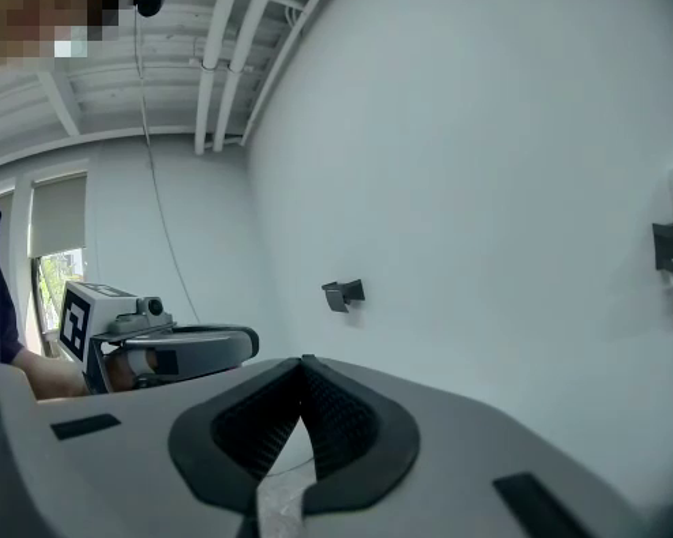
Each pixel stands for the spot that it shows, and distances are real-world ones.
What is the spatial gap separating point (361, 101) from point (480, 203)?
1.912 feet

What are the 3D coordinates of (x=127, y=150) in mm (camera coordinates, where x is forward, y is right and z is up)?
(1064, -1792, 1038)

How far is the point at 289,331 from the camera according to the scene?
65.02 inches

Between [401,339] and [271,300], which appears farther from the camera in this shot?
[271,300]

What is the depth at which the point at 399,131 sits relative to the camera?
608 millimetres

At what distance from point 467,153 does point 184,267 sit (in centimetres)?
181.3

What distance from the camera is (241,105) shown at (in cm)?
142.6

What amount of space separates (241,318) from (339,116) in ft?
5.179

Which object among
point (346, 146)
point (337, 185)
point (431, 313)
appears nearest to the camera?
point (431, 313)

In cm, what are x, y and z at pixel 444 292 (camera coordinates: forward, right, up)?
(63.3, 34.4, -7.5)

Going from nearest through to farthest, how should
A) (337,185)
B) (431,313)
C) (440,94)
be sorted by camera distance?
(440,94) → (431,313) → (337,185)

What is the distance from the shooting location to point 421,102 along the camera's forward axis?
52.0 cm

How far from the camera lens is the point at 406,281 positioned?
73.9cm

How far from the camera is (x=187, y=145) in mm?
1387

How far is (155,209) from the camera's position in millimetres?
1234

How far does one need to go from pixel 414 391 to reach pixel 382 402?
0.66 inches

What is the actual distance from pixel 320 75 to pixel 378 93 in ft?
1.352

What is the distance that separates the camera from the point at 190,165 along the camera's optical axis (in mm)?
1405

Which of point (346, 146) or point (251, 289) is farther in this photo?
point (251, 289)

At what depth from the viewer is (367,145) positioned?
0.718m

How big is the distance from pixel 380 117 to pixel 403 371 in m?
0.983

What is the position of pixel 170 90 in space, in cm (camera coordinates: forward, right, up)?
(93.7, -123.0, 139.7)
